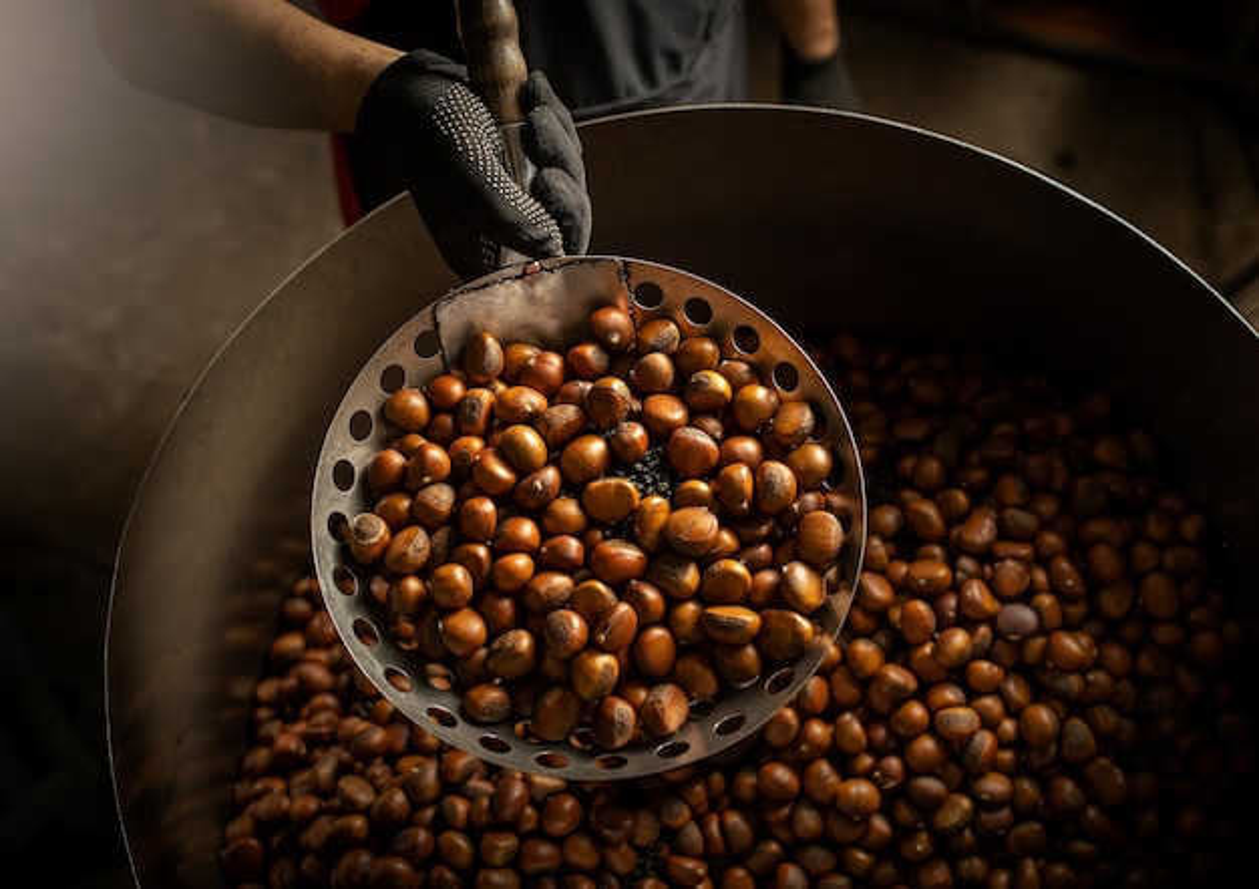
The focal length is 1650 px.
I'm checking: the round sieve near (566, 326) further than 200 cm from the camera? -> no
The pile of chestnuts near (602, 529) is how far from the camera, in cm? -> 96.6 cm
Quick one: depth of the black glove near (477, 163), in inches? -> 36.9 in
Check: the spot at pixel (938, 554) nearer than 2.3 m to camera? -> yes
